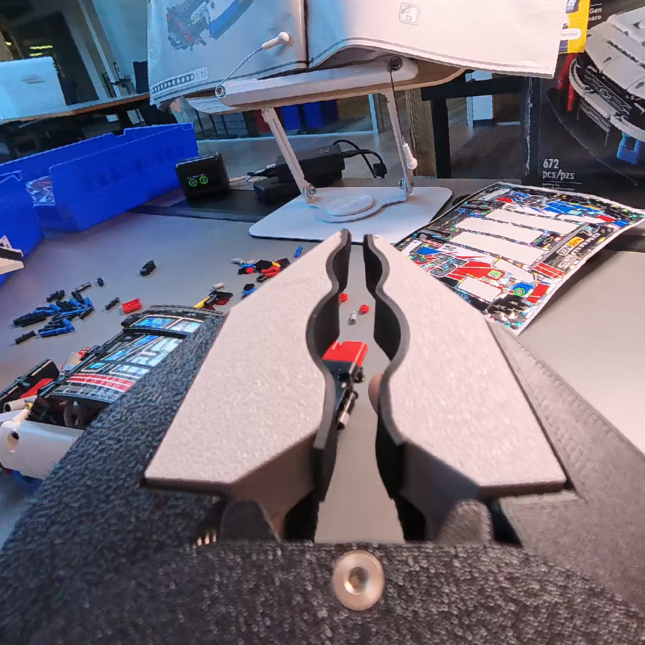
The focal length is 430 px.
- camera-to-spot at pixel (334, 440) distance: 22.8 cm
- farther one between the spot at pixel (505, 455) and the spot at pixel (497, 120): The spot at pixel (497, 120)
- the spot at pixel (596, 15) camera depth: 32.3 cm
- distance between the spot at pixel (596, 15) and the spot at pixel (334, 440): 40.3 cm
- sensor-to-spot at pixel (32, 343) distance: 42.3 cm
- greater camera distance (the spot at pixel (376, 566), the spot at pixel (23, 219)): The spot at pixel (23, 219)
